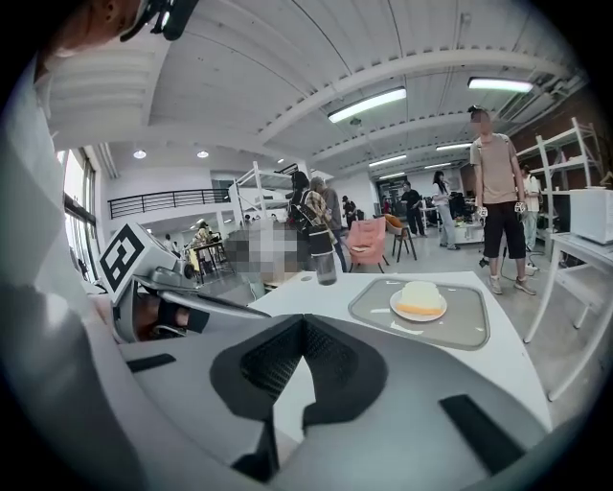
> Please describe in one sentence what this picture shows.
A wide-angle view past a grey and black gripper shows a white table with items on it in a large, bright indoor workspace where several people are standing.
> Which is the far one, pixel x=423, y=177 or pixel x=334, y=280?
pixel x=423, y=177
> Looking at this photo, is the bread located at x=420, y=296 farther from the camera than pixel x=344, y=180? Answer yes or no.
no
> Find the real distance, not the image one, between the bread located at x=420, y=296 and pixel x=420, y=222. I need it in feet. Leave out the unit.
14.7
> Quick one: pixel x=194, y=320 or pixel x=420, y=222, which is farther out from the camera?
pixel x=420, y=222
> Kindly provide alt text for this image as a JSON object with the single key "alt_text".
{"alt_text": "Fisheye view from a gripper over a white table in a busy indoor workspace"}
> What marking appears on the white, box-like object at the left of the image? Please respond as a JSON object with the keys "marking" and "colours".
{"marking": "a square, blocky fiducial-style pattern", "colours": ["black", "white"]}
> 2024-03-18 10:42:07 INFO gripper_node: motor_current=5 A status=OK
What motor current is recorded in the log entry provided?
The recorded motor current is 5 A.
